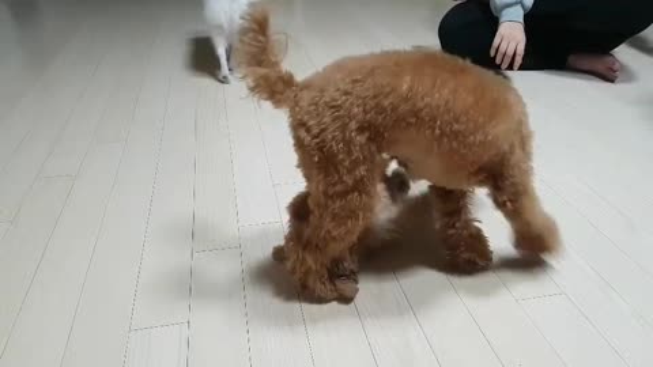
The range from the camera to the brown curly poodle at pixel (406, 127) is 45.3 in.
